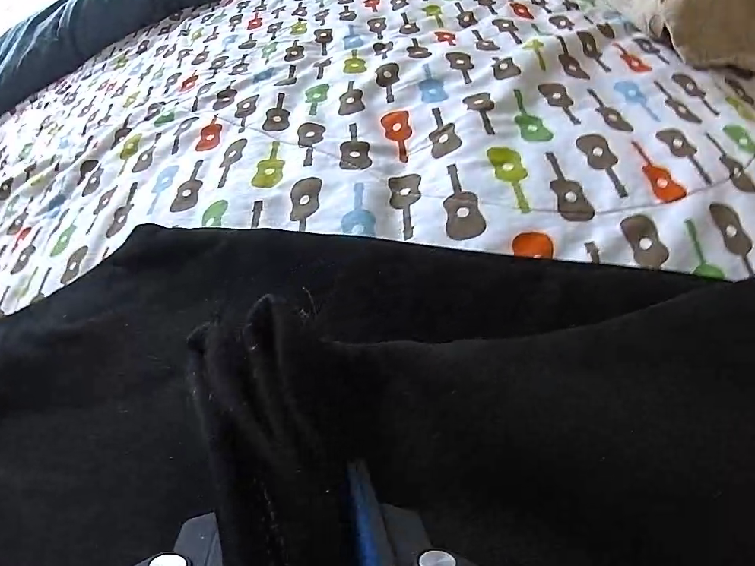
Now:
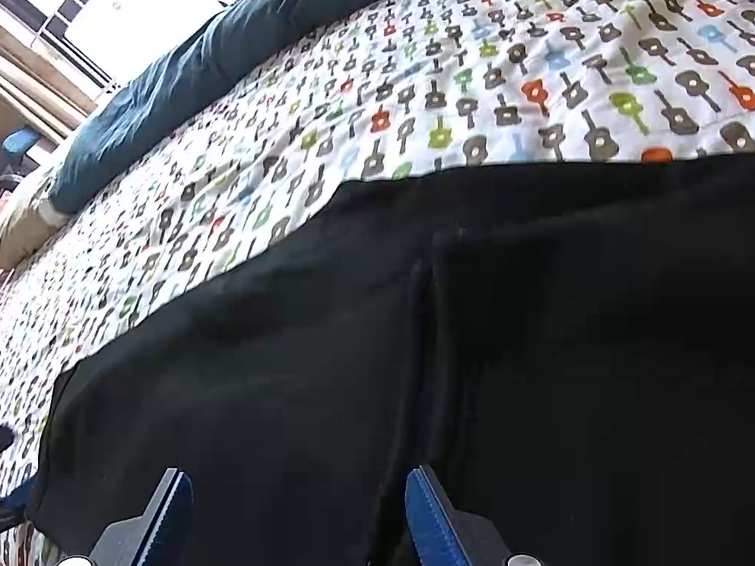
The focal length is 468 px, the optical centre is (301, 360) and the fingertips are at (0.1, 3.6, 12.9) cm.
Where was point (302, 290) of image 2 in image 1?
[74, 364]
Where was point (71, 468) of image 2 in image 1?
out of view
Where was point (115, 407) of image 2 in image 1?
out of view
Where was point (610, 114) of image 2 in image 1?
[484, 175]
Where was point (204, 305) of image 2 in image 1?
out of view
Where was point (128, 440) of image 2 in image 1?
out of view
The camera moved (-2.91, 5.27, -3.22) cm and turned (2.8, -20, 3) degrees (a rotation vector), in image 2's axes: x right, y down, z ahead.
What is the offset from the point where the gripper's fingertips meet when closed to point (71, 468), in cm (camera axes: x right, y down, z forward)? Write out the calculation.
Same point in image 1: out of view, so can't triangulate
Estimated depth ≈ 30.7 cm
Right of the camera ≈ -16.9 cm
Down from the camera ≈ 7.9 cm
From the fingertips = (right, down, depth) - fingertips = (-16.9, 7.9, 30.7) - (0.1, 3.6, 12.9) = (-17.0, 4.3, 17.8) cm
Between the fingers? no
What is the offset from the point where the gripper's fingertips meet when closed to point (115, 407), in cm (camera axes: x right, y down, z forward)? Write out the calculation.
Same point in image 1: out of view, so can't triangulate
Estimated depth ≈ 29.1 cm
Right of the camera ≈ -12.3 cm
Down from the camera ≈ 3.1 cm
From the fingertips = (right, down, depth) - fingertips = (-12.3, 3.1, 29.1) - (0.1, 3.6, 12.9) = (-12.4, -0.5, 16.2) cm
Between the fingers? no
